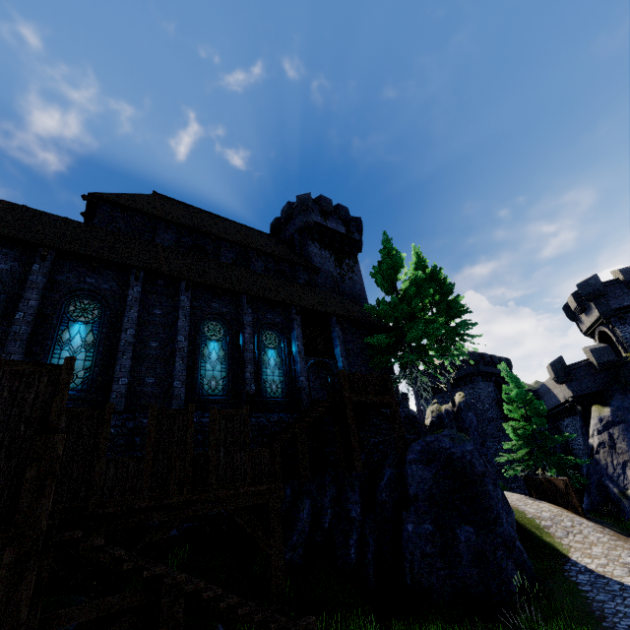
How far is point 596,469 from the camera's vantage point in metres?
22.7

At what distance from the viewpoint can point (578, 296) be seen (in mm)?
29562

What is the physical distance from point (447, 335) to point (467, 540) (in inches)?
516

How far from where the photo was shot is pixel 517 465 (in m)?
25.1

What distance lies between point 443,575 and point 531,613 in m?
2.79

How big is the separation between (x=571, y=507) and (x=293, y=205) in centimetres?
3074

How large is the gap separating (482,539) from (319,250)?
71.8 feet

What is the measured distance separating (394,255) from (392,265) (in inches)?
35.6

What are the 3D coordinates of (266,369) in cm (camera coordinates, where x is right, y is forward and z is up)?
(-240, 1552, -269)

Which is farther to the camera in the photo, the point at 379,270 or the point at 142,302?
the point at 379,270

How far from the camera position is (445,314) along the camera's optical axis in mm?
22562

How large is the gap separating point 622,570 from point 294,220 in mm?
29140

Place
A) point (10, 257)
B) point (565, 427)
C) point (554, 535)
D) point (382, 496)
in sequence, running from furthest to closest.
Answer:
point (565, 427) → point (554, 535) → point (382, 496) → point (10, 257)

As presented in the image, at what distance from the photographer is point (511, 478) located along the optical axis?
35938mm

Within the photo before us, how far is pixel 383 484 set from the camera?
13680 mm

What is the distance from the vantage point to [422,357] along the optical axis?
18.3 meters

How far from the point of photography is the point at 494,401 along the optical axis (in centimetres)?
4162

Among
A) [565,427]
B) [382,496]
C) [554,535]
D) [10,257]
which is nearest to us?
[10,257]

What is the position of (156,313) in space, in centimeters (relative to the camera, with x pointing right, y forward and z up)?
(-677, 1341, 6)

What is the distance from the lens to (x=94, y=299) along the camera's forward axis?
12305 millimetres

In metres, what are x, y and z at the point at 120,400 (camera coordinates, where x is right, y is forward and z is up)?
(-6.73, 10.90, -2.95)

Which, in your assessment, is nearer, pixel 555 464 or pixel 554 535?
pixel 554 535

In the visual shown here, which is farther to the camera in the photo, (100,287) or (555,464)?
(555,464)
